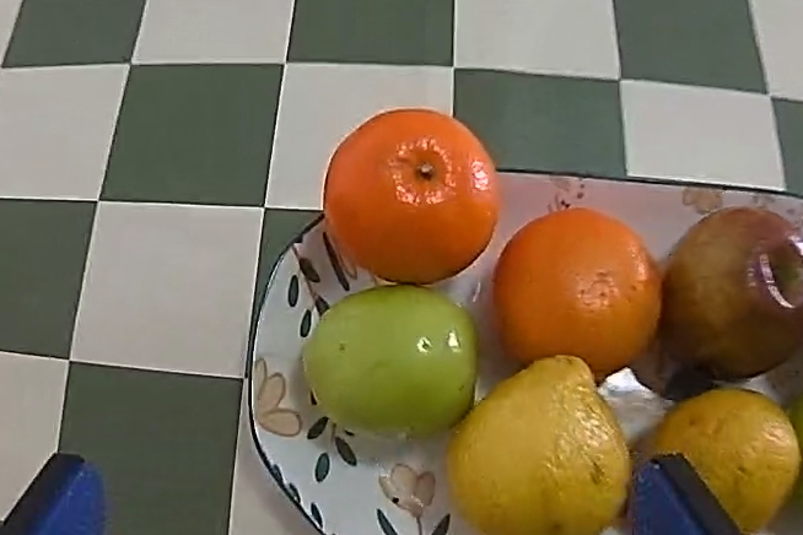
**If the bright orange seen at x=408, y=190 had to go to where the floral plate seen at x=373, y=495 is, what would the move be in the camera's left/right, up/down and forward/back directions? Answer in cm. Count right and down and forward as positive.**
(-1.1, +11.2, +2.4)

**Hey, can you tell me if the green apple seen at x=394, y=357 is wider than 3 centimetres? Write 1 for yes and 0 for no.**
1

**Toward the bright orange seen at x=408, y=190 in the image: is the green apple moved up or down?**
up

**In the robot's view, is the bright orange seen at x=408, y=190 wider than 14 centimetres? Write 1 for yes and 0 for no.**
0

